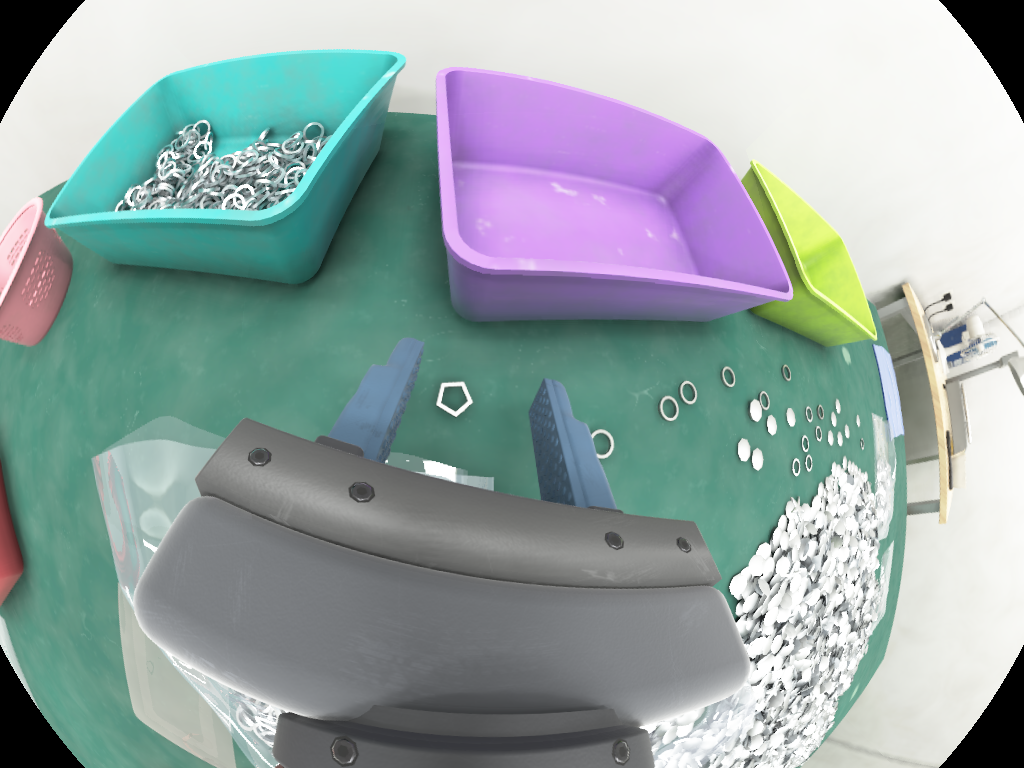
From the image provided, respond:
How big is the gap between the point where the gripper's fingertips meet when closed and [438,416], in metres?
0.06

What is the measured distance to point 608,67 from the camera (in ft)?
0.86

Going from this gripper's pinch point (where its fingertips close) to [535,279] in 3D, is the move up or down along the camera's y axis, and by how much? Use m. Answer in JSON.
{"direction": "up", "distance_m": 0.046}

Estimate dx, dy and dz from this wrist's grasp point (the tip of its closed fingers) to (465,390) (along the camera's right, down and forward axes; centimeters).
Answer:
(-1.3, 0.6, 5.3)

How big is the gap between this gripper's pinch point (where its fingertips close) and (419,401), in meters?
0.06

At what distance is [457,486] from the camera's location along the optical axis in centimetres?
6.4

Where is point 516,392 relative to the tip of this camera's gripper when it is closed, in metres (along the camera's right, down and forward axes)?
(0.017, 0.008, 0.065)

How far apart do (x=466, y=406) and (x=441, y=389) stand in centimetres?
1.8

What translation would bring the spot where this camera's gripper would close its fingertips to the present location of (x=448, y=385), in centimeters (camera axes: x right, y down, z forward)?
(-2.3, 0.3, 5.1)

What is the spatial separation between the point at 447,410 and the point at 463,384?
0.061ft

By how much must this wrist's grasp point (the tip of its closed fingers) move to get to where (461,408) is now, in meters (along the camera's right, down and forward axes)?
(-0.015, 0.017, 0.049)

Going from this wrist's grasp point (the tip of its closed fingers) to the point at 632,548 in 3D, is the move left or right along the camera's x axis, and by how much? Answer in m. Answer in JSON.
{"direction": "right", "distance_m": 0.040}

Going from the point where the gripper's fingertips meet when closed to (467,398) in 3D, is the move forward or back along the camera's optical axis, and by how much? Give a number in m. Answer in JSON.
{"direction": "forward", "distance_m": 0.052}

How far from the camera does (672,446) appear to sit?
9.49 inches

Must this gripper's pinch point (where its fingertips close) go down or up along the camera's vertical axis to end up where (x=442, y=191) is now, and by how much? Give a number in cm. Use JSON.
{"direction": "up", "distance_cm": 8.2}

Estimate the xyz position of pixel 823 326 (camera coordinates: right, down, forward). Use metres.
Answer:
(0.382, -0.071, 0.299)

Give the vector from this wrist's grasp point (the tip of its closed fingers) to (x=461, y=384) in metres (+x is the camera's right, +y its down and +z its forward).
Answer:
(-0.016, 0.003, 0.053)

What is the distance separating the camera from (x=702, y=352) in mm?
275

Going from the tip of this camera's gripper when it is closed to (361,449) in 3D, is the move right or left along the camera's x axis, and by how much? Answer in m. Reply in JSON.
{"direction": "left", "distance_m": 0.021}

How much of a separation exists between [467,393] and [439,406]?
0.061 feet
